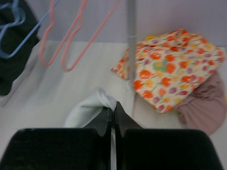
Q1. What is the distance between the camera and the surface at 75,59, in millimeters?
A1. approx. 708 millimeters

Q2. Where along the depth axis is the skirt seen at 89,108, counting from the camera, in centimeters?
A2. approx. 13.5 centimeters

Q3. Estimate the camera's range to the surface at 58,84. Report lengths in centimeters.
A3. approx. 62.1 centimeters

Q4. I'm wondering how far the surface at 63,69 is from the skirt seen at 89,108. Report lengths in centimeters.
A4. approx. 58.4 centimeters

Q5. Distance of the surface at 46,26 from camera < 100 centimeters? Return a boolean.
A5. true

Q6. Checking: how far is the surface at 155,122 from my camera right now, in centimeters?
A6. approx. 48.9 centimeters

